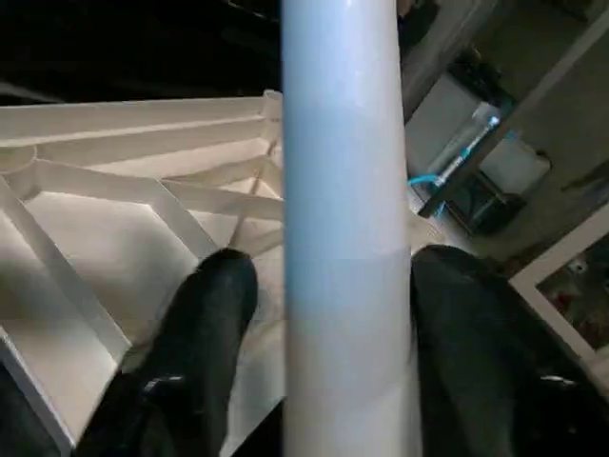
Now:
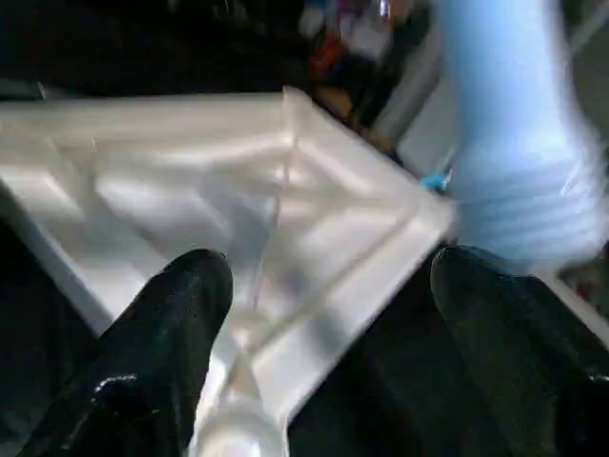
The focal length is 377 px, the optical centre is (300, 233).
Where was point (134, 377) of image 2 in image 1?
on the gripper
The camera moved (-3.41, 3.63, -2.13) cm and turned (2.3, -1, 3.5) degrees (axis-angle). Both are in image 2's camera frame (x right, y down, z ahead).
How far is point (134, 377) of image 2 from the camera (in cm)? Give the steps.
Same point in image 1: it moves with the camera, so can't triangulate
Depth ≈ 6.0 cm
